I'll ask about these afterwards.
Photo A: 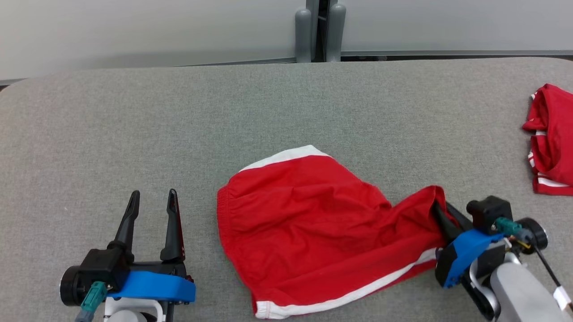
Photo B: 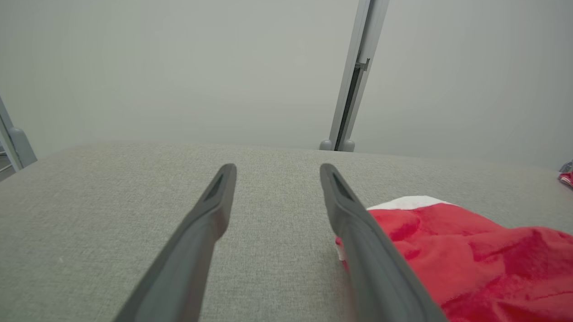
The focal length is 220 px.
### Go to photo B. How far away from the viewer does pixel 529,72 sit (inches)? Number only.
28

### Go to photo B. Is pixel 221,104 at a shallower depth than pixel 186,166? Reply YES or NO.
NO.

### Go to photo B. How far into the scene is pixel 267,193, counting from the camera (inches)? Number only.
11

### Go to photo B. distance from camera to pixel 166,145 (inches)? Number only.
15

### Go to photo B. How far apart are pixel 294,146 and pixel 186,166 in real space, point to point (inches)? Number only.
20

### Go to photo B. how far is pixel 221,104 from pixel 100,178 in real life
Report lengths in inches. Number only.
18

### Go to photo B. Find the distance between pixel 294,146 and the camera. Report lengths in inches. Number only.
31

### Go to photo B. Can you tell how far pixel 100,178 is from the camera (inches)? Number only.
11

